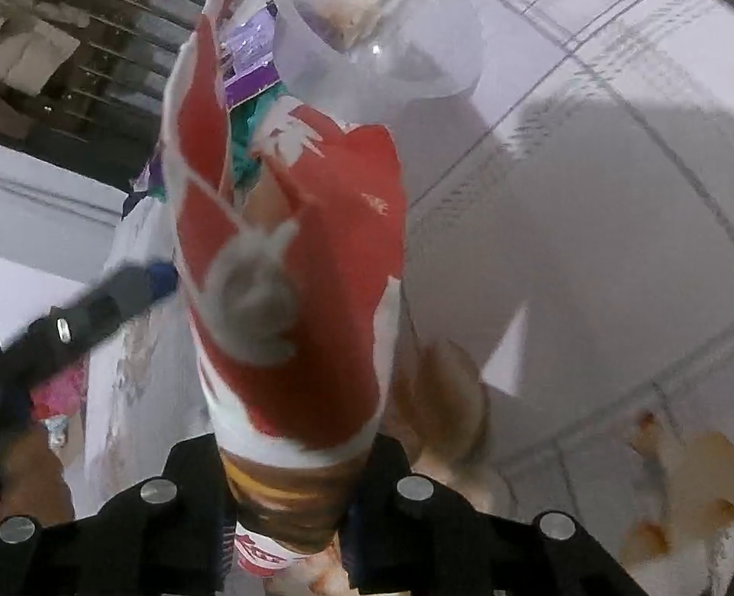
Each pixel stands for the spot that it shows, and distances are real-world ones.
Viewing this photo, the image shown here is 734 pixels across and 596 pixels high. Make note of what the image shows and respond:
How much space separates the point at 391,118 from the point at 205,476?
0.543 feet

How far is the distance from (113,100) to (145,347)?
2.498 m

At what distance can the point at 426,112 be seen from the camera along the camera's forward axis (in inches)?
7.12

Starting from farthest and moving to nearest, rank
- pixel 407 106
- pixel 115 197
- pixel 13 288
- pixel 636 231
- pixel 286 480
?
pixel 115 197 → pixel 13 288 → pixel 407 106 → pixel 636 231 → pixel 286 480

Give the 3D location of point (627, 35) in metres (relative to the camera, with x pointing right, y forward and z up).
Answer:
(0.087, 0.116, 0.080)

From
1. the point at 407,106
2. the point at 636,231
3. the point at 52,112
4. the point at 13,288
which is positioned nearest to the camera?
the point at 636,231

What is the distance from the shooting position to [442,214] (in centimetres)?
16.1

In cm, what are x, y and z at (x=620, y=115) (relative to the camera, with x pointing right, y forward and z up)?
(7.5, 11.6, 5.1)

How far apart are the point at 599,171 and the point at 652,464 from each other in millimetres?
77

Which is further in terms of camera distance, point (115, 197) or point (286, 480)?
point (115, 197)

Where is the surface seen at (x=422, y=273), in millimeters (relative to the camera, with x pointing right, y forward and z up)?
(19, 160, 8)

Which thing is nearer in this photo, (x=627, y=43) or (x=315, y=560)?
(x=627, y=43)

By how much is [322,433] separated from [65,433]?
5.487 feet

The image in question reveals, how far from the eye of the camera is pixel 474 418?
0.128 meters

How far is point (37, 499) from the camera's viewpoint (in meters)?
0.179

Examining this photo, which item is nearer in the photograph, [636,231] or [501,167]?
[636,231]

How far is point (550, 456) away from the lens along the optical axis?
10.7 centimetres

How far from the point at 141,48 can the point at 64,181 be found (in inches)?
48.22

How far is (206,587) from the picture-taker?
0.210 feet

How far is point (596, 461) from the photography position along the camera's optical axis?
98 mm

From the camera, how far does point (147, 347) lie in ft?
1.199

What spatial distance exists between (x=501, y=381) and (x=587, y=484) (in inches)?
1.51

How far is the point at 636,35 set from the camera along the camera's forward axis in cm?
11.3
